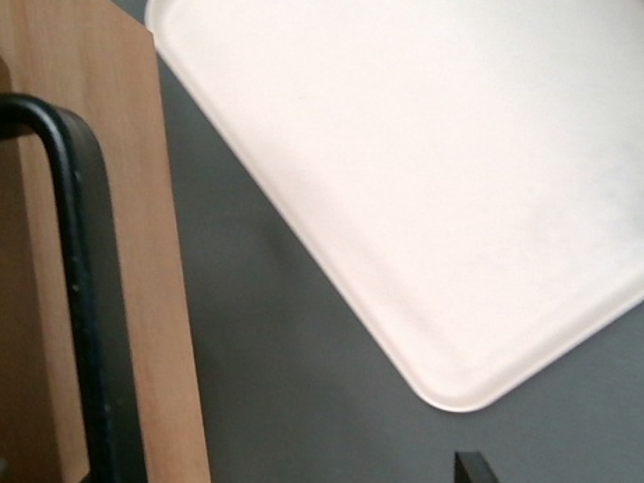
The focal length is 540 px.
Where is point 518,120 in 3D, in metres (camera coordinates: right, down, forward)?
(0.131, -0.080, 0.362)

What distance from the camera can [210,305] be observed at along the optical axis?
16.05 inches

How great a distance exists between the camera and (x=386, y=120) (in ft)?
1.248

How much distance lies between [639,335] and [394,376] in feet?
0.529

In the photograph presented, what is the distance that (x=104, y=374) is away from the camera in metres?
0.117

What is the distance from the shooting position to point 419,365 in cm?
37.2

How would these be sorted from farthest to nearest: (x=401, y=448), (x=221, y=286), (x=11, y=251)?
(x=221, y=286) > (x=401, y=448) > (x=11, y=251)

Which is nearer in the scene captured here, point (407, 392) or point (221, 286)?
point (407, 392)

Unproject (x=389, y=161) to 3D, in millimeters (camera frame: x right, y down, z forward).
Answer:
(47, -55, 379)

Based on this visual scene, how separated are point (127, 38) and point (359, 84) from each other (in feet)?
0.616

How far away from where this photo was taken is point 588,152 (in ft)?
1.154

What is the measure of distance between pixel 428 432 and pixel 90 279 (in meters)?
0.308

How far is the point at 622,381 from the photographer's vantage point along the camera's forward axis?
0.343 m

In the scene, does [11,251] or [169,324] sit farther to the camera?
[169,324]

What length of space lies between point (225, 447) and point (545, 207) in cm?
29.0

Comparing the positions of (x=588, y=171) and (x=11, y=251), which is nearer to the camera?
(x=11, y=251)

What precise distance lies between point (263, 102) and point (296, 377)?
0.203 metres

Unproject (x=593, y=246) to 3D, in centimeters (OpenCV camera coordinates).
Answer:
(17.7, 0.3, 35.0)

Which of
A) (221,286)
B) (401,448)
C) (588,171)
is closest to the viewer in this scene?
(588,171)

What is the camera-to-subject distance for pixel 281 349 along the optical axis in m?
0.395

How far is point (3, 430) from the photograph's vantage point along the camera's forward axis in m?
0.131

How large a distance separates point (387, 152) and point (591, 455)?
0.246 metres

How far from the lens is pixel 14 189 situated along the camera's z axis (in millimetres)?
151
